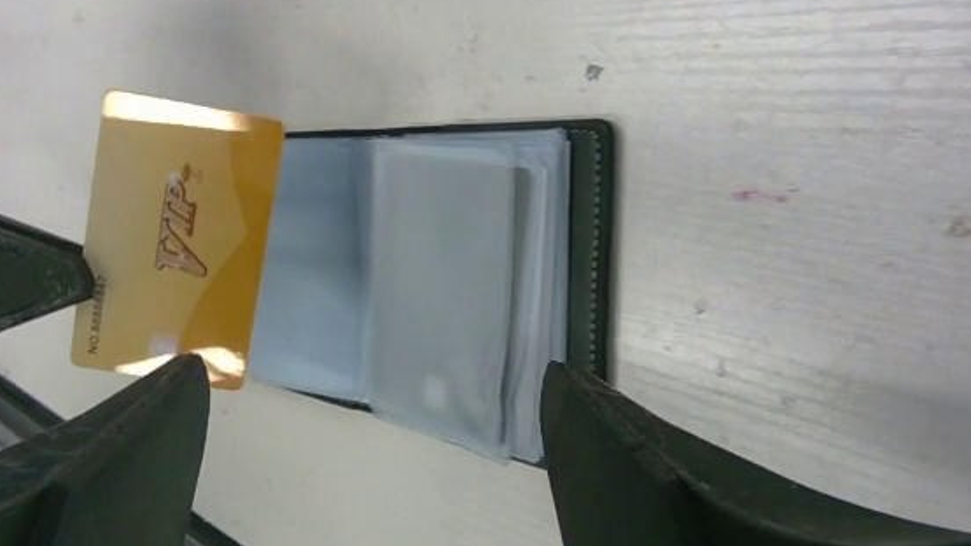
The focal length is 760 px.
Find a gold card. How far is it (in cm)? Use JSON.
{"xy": [184, 158], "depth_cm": 22.5}
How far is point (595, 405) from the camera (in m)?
0.113
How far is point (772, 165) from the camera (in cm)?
18.1
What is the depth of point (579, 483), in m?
0.118
